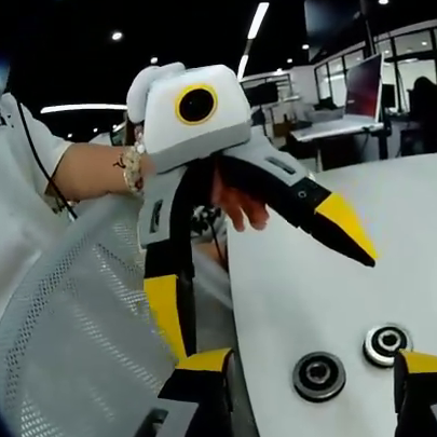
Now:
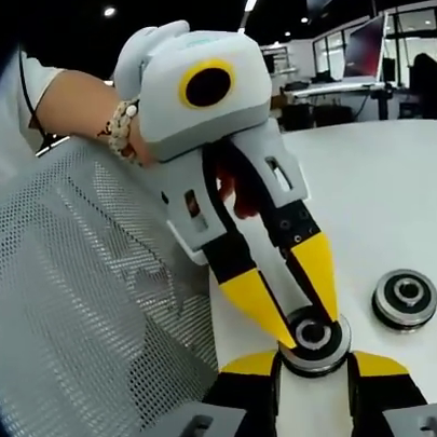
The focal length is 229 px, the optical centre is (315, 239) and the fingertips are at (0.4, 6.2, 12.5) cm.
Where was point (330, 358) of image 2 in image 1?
[330, 388]
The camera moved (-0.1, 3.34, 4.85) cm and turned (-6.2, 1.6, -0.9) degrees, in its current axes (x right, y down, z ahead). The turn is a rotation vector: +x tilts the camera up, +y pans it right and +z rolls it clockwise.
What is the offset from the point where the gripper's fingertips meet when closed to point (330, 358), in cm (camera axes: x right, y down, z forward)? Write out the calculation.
Same point in image 1: (330, 388)
Lens distortion: too large to triangulate
Depth by eye ≈ 10.9 cm
Right of the camera ≈ 0.8 cm
Down from the camera ≈ 6.3 cm
Offset = (right, down, depth) - fingertips = (0.8, 6.3, 10.9) - (0.4, 6.2, 12.5) = (0.4, 0.1, -1.6) cm
Is that point where the fingertips would close? yes
